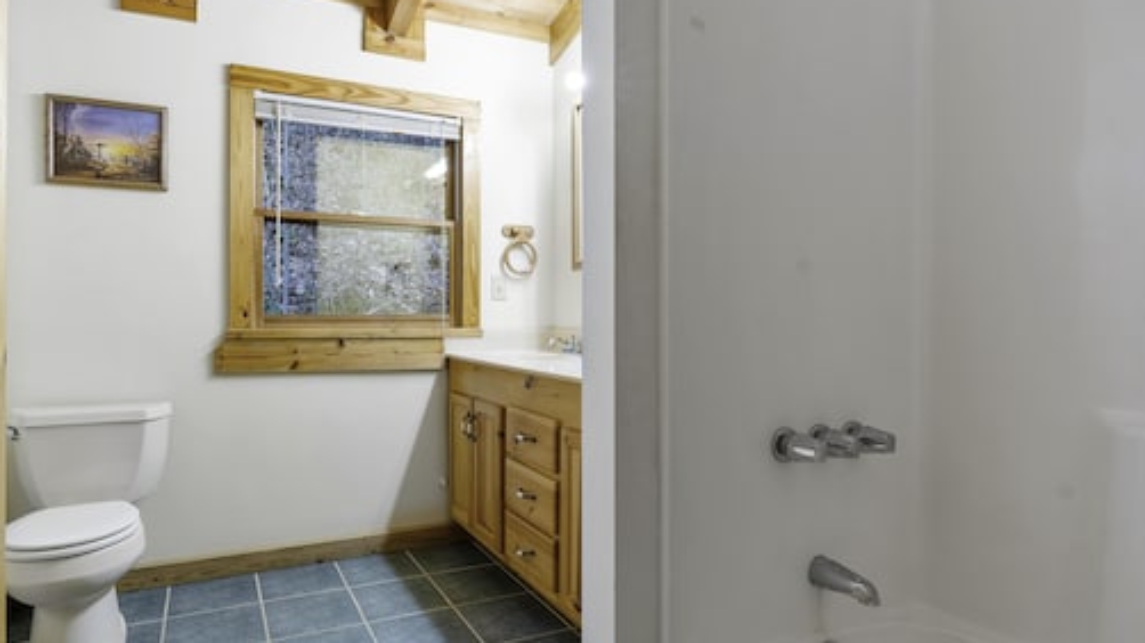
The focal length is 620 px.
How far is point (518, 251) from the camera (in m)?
2.894
